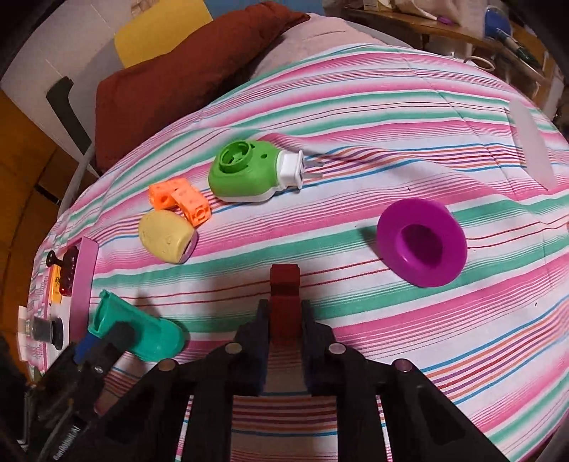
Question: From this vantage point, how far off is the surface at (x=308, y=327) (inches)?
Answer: 3.6in

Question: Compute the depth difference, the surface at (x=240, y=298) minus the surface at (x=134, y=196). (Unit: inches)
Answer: -3.5in

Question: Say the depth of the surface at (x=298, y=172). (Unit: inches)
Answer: 6.0in

